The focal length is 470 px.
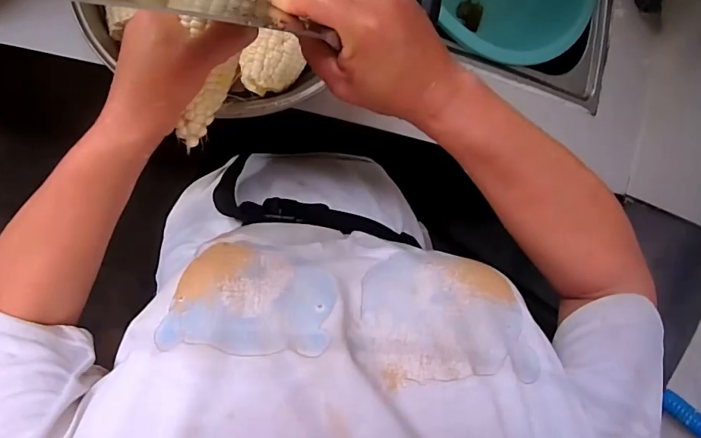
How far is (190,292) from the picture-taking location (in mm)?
252

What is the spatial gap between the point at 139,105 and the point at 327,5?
13.2 centimetres

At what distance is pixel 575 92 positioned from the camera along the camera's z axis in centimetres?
66.6

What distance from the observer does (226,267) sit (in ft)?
0.872

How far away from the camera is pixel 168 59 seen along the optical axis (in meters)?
0.255

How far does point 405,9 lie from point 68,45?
17.09 inches

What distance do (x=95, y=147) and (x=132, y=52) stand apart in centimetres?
6.7

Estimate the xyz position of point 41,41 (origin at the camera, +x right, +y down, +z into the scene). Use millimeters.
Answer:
(-372, -213, 446)

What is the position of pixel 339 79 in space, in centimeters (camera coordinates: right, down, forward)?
(-0.5, -8.6, 28.2)

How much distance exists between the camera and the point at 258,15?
283 millimetres

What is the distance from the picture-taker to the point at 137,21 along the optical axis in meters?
0.263

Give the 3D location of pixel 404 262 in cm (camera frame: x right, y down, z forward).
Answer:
(3.7, 3.0, 31.6)

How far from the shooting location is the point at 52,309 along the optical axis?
278mm

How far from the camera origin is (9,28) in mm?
429

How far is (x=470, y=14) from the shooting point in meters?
0.706
